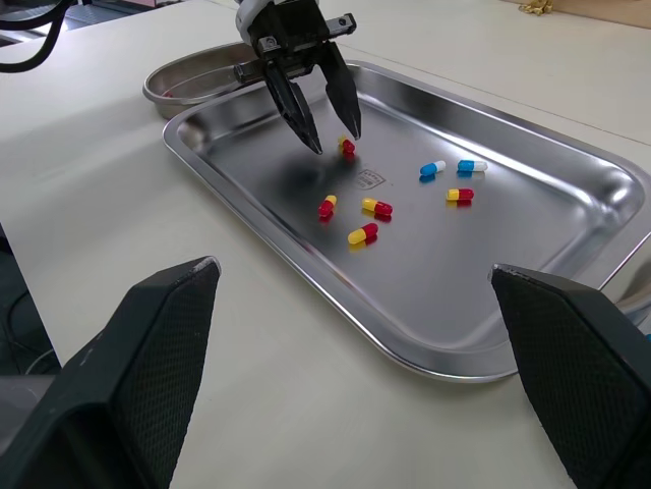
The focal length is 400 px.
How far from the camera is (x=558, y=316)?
7.4 cm

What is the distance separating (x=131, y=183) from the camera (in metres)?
0.305

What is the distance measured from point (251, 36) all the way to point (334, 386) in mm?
253

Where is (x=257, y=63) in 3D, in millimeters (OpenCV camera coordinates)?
(-51, -135, 292)

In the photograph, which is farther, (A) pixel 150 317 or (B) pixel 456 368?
(B) pixel 456 368

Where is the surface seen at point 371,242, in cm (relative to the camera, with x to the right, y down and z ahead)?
(2.7, -0.2, 24.0)

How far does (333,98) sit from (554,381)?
274mm

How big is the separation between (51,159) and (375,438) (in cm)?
35.2

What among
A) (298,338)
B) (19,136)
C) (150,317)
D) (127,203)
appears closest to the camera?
(150,317)

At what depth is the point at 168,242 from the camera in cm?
25.3

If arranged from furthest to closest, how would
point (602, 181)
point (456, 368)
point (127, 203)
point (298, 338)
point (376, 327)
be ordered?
point (127, 203), point (602, 181), point (298, 338), point (376, 327), point (456, 368)

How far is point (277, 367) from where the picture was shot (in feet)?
0.613

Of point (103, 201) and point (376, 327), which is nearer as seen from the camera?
point (376, 327)

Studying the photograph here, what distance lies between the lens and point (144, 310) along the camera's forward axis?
69 mm

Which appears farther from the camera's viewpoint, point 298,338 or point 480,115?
point 480,115

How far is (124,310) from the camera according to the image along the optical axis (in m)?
0.070

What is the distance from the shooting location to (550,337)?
0.252ft

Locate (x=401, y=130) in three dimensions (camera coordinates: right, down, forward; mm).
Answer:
(62, -96, 328)

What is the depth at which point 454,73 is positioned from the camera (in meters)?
0.399

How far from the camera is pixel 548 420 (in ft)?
0.254

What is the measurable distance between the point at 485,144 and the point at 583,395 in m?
0.263

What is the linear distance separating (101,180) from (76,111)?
15.3 cm

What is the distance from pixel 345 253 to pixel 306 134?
0.100 metres
